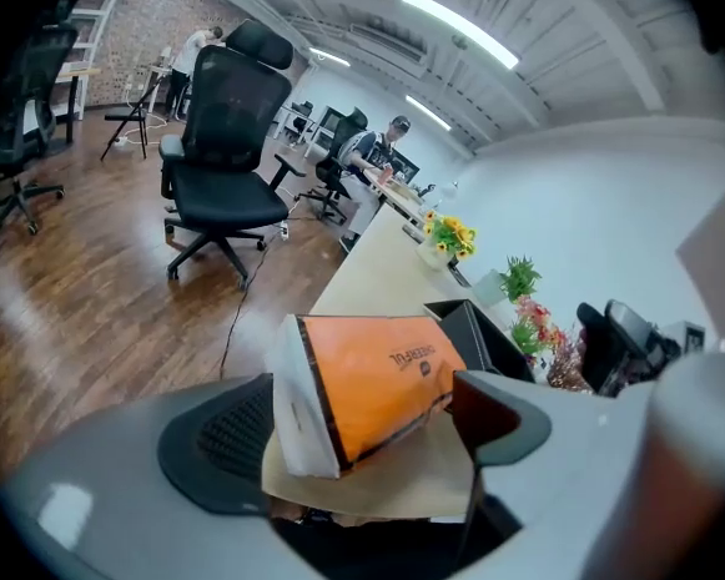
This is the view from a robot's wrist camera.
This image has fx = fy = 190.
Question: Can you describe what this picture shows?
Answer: A gripper's two jaws are around an orange and white package at a light-coloured desk with flowers on it, in an office with a wooden floor, black chairs and a couple of people working further back.

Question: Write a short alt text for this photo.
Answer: Wide-angle view from a gripper over a desk in an office, with chairs, potted flowers and people in the background.

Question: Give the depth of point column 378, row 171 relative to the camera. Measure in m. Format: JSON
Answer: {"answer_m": 1.48}

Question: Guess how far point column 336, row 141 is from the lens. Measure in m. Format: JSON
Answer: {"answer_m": 1.66}

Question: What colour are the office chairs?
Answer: The office chairs are black.

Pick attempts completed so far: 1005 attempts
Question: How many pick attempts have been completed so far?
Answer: So far, 1005 attempts have been completed.

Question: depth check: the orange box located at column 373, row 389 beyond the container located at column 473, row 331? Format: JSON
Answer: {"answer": false}

